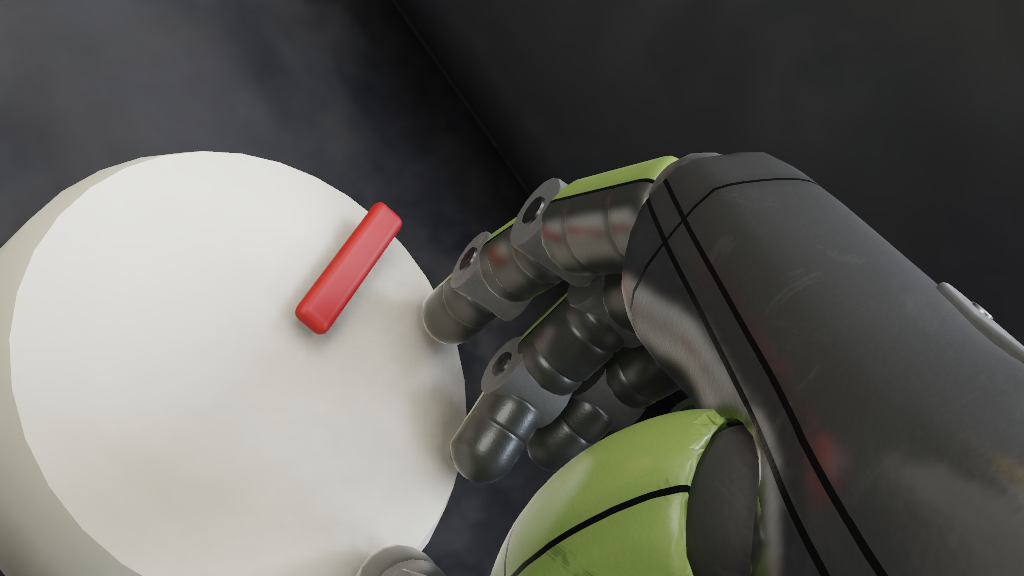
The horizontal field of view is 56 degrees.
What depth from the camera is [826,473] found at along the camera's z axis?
8.5 centimetres

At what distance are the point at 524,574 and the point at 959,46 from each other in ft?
0.643

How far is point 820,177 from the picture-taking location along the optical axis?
10.90 inches

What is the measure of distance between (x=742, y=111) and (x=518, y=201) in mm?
109

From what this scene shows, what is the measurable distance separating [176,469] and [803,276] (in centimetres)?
11.5

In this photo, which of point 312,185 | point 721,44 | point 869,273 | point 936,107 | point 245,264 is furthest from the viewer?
point 721,44

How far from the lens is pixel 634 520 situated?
99mm

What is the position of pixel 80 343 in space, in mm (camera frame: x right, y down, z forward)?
(-75, 10, 168)

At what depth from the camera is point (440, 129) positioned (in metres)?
0.355

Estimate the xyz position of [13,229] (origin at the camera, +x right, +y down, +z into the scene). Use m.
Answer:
(-0.126, -0.015, 0.242)

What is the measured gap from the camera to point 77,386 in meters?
0.165

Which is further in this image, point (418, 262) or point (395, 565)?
point (418, 262)

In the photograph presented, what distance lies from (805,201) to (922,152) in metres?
0.156

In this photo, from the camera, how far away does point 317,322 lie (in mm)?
192

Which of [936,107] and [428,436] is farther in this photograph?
[936,107]

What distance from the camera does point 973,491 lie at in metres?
0.075

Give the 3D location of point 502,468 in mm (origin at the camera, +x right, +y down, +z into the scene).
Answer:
(-2, 38, 202)

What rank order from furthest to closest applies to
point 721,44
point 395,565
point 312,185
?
point 721,44 → point 312,185 → point 395,565

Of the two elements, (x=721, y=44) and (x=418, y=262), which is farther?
(x=418, y=262)

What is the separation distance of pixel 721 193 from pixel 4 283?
126mm

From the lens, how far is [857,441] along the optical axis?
8.4 cm

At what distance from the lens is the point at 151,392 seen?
0.560ft

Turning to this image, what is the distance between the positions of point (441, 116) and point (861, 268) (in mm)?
267
